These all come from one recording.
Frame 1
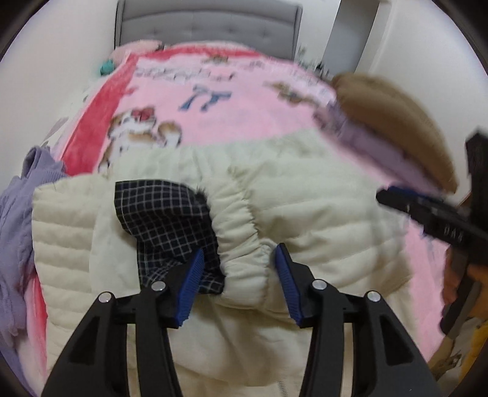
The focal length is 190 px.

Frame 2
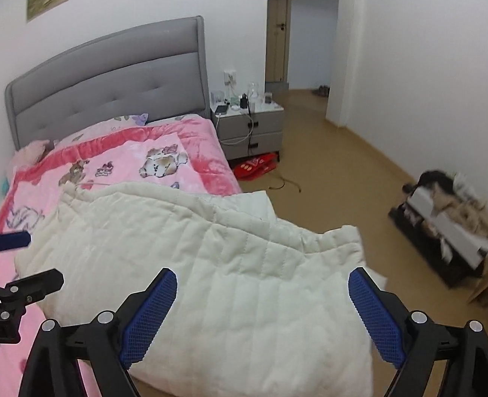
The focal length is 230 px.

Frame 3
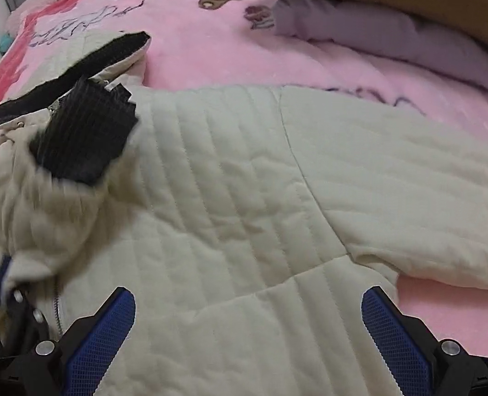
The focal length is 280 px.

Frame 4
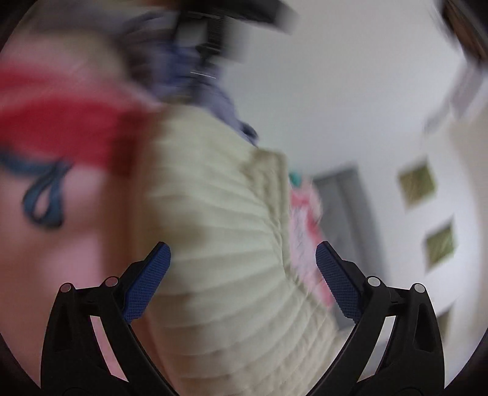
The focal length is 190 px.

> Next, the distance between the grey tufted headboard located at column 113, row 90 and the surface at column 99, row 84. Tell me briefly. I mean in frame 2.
Roughly 128 mm.
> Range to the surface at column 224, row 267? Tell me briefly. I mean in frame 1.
About 115 mm from the camera.
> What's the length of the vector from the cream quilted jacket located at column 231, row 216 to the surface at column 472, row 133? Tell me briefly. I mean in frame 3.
It's about 330 mm.
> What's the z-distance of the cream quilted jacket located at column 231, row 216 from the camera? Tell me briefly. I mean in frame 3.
I'd say 217 mm.
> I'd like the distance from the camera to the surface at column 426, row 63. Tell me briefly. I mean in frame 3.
Maybe 334 mm.
